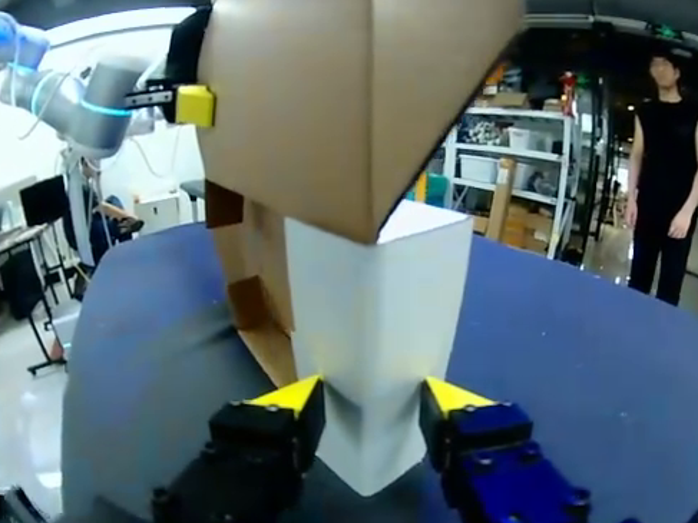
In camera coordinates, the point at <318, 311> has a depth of 9.9 centimetres.
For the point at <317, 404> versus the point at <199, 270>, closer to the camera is the point at <317, 404>.
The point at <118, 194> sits 230.1 centimetres from the camera.
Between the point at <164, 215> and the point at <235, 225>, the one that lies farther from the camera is the point at <164, 215>.
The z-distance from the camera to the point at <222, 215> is 23.4 centimetres.
